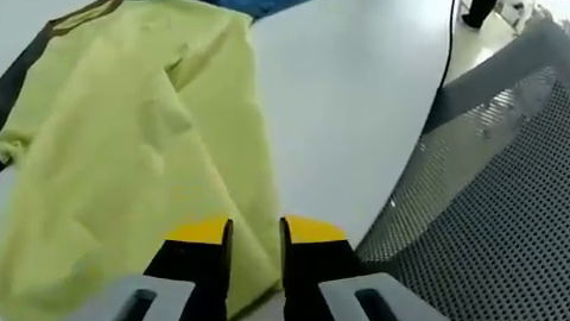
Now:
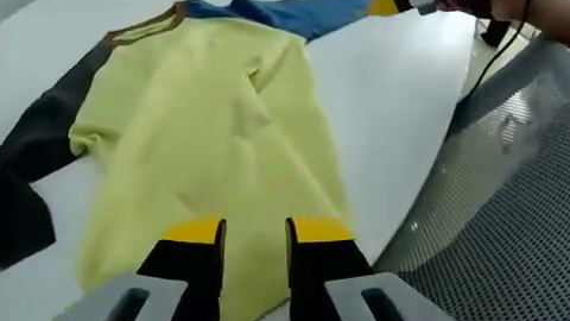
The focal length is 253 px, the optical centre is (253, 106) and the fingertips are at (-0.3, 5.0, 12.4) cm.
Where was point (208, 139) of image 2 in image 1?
[117, 145]
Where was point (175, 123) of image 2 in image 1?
[87, 126]
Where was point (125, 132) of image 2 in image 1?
[35, 140]
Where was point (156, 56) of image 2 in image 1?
[82, 47]
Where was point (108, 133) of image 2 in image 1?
[28, 140]
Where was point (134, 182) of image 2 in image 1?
[39, 199]
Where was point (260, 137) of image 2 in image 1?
[176, 137]
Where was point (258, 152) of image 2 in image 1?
[170, 155]
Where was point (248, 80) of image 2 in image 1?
[166, 72]
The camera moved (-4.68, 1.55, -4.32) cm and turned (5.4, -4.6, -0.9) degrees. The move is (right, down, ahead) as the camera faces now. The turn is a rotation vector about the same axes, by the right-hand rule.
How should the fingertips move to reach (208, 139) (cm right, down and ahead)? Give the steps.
Match in image 1: (117, 145)
Lens distortion: too large to triangulate
Estimated depth ≈ 20.4 cm
Right of the camera = (x - centre x) · depth / focal length = (208 - 253) · 20.4 / 253 = -3.6 cm
Down from the camera = (y - centre y) · depth / focal length = (139 - 106) · 20.4 / 253 = 2.7 cm
Offset = (right, down, depth) - fingertips = (-3.6, 2.7, 20.4) - (-0.3, 5.0, 12.4) = (-3.3, -2.3, 8.0) cm
Between the fingers? no
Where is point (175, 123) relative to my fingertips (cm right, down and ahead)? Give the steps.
Match in image 1: (87, 126)
Lens distortion: too large to triangulate
Estimated depth ≈ 21.8 cm
Right of the camera ≈ -7.0 cm
Down from the camera ≈ 1.4 cm
Offset = (right, down, depth) - fingertips = (-7.0, 1.4, 21.8) - (-0.3, 5.0, 12.4) = (-6.7, -3.6, 9.4) cm
Between the fingers? no
